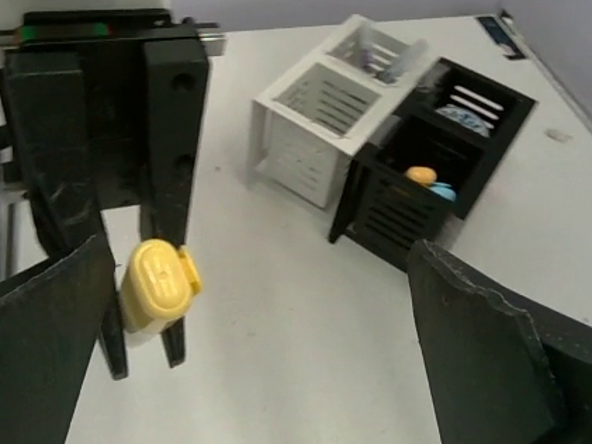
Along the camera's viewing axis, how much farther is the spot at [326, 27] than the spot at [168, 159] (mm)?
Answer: 600
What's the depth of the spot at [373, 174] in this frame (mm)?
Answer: 479
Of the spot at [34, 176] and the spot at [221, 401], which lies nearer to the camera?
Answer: spot at [34, 176]
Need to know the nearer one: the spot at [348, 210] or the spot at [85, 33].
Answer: spot at [85, 33]
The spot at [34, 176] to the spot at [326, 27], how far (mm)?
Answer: 685
